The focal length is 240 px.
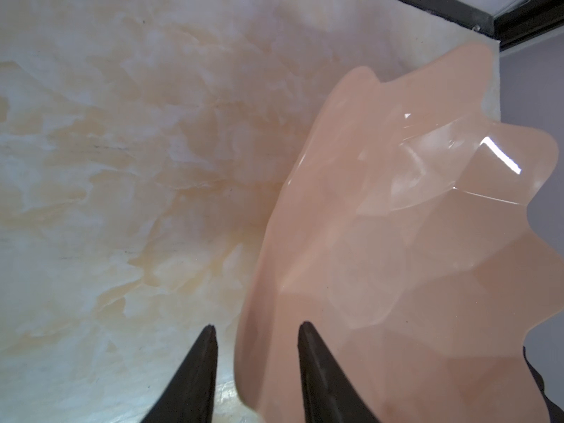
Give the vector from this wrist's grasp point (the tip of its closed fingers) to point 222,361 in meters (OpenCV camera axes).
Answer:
(-0.028, 0.038, 0.049)

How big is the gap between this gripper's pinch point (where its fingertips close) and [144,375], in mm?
80

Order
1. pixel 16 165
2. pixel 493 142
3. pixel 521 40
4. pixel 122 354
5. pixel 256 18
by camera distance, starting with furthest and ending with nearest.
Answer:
1. pixel 521 40
2. pixel 493 142
3. pixel 256 18
4. pixel 122 354
5. pixel 16 165

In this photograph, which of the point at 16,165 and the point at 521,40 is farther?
the point at 521,40

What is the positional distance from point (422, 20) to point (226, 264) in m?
0.28

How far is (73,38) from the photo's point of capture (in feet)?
0.34

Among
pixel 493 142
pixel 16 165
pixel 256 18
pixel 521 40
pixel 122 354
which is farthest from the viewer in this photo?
pixel 521 40

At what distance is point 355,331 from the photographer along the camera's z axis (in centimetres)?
19.3

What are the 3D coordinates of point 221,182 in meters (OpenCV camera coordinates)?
(-0.038, -0.017, 0.142)

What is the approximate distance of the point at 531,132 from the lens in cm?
18.3

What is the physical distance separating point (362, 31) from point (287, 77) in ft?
0.28

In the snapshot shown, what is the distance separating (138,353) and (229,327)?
5.1 centimetres

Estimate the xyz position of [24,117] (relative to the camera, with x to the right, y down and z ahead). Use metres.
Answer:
(-0.119, -0.041, 0.097)

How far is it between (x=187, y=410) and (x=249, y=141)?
0.13 metres

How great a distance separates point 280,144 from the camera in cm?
16.1

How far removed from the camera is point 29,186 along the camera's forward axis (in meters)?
0.10

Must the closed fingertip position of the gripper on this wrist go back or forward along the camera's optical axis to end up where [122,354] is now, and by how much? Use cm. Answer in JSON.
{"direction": "forward", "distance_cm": 2.2}

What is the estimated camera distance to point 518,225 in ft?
0.69

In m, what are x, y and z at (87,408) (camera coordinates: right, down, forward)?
(-0.098, 0.092, 0.112)

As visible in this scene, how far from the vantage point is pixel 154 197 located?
4.89 inches

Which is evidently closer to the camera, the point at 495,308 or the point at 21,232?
the point at 21,232

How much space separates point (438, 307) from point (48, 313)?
265 mm

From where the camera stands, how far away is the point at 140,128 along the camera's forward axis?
0.395ft

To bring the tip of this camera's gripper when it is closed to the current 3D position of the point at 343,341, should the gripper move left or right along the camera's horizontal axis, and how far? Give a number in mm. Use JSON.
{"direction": "right", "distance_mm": 54}

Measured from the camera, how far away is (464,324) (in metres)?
0.21

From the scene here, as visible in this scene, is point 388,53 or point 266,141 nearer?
point 266,141

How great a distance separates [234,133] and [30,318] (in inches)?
5.32
